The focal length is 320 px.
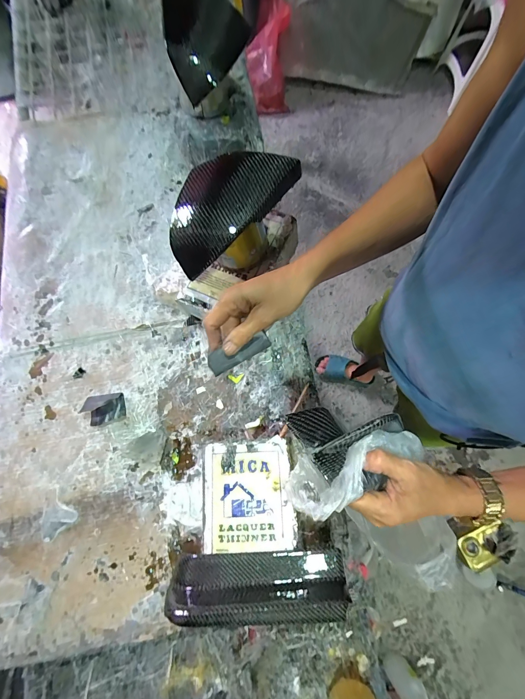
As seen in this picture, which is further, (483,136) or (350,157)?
(350,157)

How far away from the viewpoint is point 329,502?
0.896ft

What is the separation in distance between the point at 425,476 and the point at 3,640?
2.526 ft

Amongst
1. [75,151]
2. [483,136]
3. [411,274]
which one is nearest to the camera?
[483,136]

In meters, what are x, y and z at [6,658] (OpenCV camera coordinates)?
(-0.445, 0.538, 0.563)

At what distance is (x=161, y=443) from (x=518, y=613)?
1386 mm

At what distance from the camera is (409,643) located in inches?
44.68

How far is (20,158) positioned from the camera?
812 mm

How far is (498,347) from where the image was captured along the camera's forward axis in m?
0.312

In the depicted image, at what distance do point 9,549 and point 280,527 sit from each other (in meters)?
0.525

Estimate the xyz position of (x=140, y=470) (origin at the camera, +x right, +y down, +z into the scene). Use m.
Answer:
(-0.242, 0.240, 0.644)

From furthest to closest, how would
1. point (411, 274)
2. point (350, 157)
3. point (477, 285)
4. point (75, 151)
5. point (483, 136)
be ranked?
point (350, 157), point (75, 151), point (411, 274), point (477, 285), point (483, 136)

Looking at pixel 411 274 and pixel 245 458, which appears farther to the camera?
pixel 245 458

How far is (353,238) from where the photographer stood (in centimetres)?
37.2

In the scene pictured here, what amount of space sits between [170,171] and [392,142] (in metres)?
1.368

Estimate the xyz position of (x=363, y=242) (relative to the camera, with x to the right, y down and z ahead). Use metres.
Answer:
(0.118, -0.125, 0.378)

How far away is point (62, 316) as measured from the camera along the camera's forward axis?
0.717 metres

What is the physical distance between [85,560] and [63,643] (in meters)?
0.128

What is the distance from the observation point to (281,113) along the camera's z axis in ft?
5.497

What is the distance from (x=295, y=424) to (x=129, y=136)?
869 mm

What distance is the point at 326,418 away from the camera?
0.344m

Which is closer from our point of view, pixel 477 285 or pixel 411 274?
pixel 477 285

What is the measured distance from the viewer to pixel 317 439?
1.056 feet
